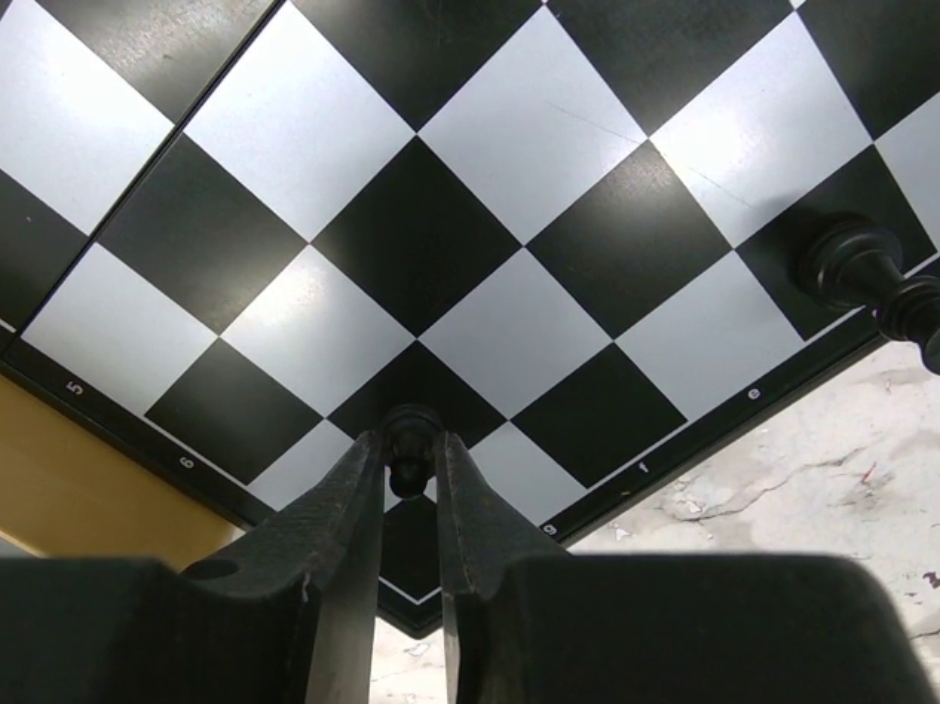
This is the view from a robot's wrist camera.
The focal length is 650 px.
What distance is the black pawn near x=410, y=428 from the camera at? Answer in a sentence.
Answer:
The black pawn near x=410, y=428 sits 0.149 m from the camera.
